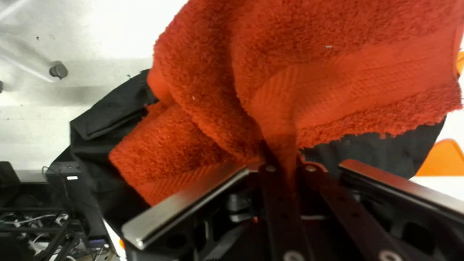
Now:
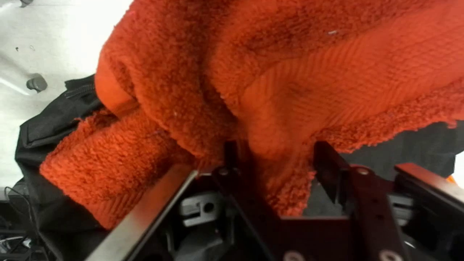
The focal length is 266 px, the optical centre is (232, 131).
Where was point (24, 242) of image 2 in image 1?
[57, 219]
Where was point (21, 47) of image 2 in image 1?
[42, 36]
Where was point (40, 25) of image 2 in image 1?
[58, 14]
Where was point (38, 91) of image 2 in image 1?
[60, 78]
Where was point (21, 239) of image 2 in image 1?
[54, 216]
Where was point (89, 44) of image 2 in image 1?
[105, 31]
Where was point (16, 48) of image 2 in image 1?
[37, 38]
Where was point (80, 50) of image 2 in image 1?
[97, 37]
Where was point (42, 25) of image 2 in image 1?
[60, 13]
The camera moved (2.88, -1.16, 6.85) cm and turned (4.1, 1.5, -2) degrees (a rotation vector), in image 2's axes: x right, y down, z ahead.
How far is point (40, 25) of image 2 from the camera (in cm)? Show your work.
Match in image 1: (58, 14)
Lens distortion: small
Corrected for the turn = (58, 14) rotated by (-4.1, -1.5, 2) degrees = (57, 28)
Shift in x = 57 − 40 = 17 px
Pixels from centre = 57 − 232 = -175 px
Depth = (focal length × move right − pixels from centre × move ahead) / shift = (266 × 2.88 − (-175) × 6.85) / 17 = (766.08 − (-1198.75)) / 17 = 1964.83 / 17 = 115.6 cm
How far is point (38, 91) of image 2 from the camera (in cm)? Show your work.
Match in image 1: (60, 78)
Lens distortion: small
Corrected for the turn = (60, 78) rotated by (-4.1, -1.5, 2) degrees = (54, 91)
Shift in x = 54 − 38 = 16 px
Pixels from centre = 54 − 232 = -178 px
Depth = (focal length × move right − pixels from centre × move ahead) / shift = (266 × 2.88 − (-178) × 6.85) / 16 = (766.08 − (-1219.3)) / 16 = 1985.38 / 16 = 124.1 cm
